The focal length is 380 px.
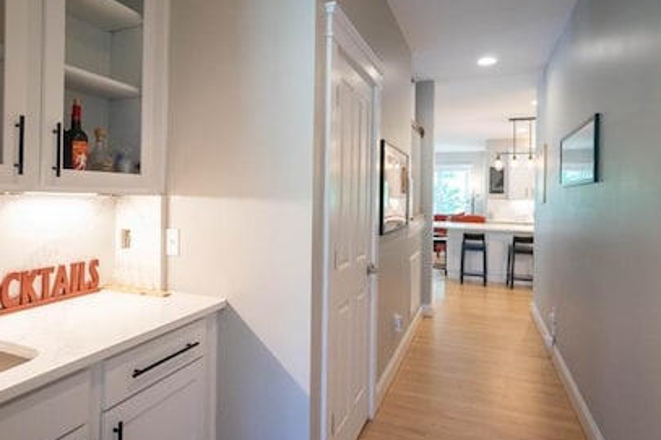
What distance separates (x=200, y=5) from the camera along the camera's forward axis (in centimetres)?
162

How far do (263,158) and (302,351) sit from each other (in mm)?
801

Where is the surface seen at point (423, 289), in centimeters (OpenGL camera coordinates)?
(109, -81, -463)

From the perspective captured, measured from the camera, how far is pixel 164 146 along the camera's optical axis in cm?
173

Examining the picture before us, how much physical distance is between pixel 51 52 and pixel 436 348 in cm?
352

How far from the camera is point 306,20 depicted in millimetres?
1455

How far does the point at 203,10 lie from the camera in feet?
5.30

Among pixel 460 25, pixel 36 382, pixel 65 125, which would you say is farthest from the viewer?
pixel 460 25

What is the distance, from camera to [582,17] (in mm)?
2490

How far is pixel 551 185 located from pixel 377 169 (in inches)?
82.8

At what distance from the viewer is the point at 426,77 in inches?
175

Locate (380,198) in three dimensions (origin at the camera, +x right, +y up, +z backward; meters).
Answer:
(0.32, 0.15, -2.45)

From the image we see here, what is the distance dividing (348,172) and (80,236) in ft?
4.26

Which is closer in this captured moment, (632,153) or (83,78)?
(83,78)

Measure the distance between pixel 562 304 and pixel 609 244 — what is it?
1.27 meters

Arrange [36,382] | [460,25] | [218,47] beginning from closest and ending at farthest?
[36,382] < [218,47] < [460,25]

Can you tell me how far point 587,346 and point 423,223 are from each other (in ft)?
7.12

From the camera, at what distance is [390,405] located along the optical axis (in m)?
2.63

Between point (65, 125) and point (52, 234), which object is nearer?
point (65, 125)

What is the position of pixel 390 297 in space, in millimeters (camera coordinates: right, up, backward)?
(445, -573, -2912)

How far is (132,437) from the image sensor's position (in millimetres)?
1296

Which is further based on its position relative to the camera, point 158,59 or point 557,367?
point 557,367

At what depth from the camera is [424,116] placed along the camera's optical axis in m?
4.61
